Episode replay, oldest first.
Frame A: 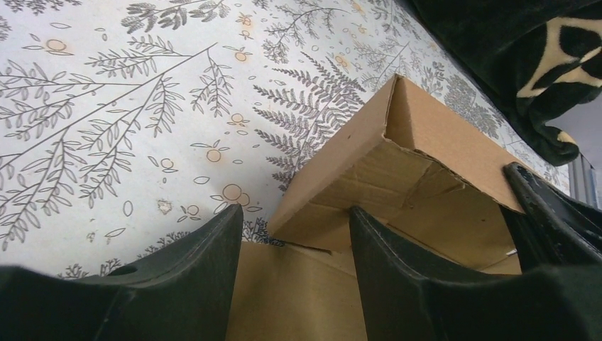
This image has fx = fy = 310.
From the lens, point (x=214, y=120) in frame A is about 0.19 meters away.
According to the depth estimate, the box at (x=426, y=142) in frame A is 0.12 meters from the camera.
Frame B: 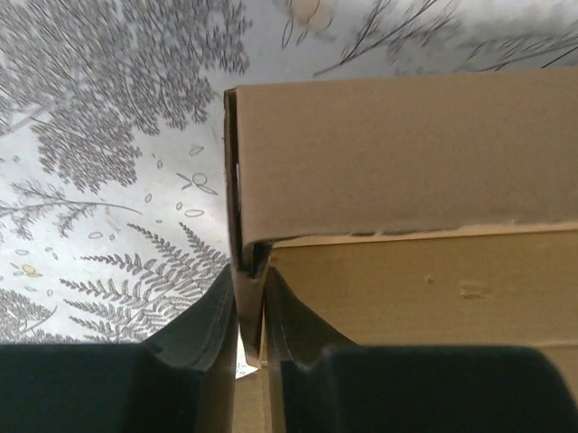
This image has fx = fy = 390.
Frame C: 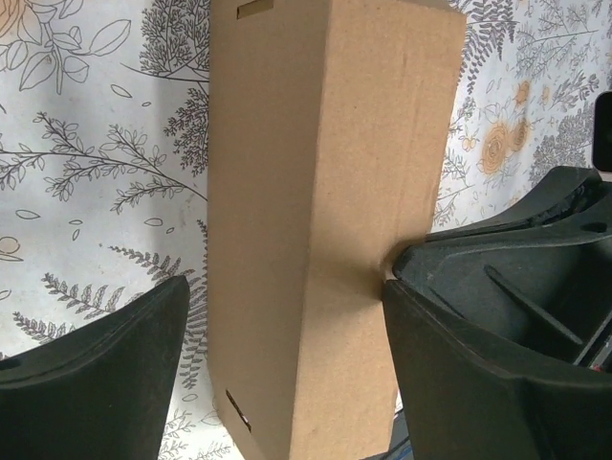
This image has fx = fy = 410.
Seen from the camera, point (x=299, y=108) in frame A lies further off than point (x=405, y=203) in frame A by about 0.09 meters.
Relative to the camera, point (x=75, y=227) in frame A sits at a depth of 0.13 meters.
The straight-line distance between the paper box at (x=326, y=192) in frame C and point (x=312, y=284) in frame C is 0.03 meters.
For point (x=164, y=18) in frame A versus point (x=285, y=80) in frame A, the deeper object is point (x=285, y=80) in frame A.
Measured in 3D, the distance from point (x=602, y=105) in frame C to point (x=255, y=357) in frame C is 0.21 meters.
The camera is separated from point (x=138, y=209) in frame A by 0.14 meters.
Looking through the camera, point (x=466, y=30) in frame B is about 0.14 meters away.
